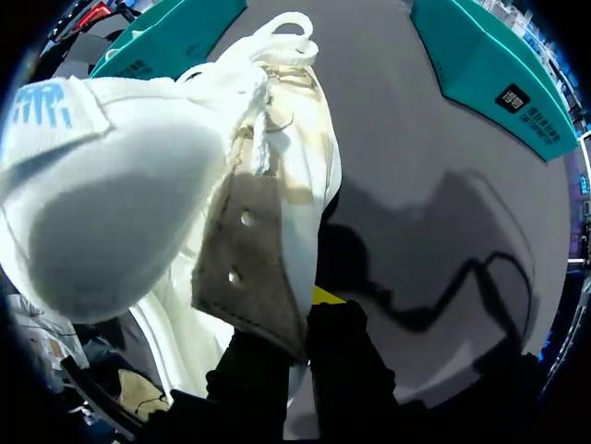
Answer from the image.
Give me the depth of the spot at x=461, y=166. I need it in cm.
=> It's about 18.0 cm away.
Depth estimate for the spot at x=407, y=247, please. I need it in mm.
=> Depth: 181 mm.
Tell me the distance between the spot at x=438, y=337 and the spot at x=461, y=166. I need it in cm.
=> 21.7 cm or so.
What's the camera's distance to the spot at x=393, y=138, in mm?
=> That's 196 mm.
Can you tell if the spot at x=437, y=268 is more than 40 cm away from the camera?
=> no
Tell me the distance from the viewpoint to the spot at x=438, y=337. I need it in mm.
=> I'd say 160 mm.
